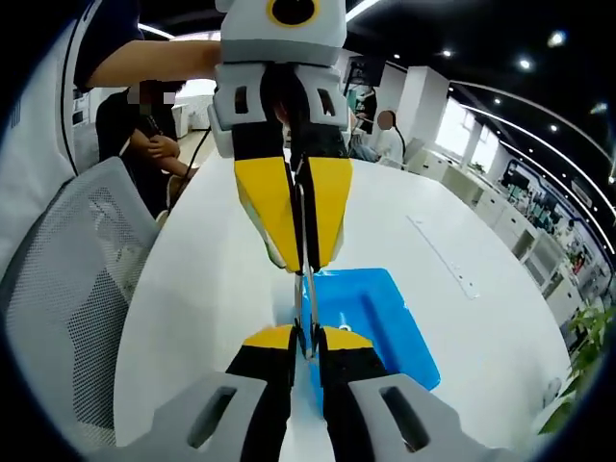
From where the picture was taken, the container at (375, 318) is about 247 millimeters away.
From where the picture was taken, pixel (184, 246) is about 278 millimeters away.
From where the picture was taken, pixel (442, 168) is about 2476 millimeters away.
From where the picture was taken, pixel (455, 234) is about 515 millimeters away.
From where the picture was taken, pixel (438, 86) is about 2680 millimeters away.
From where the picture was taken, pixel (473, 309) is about 288 millimeters away.
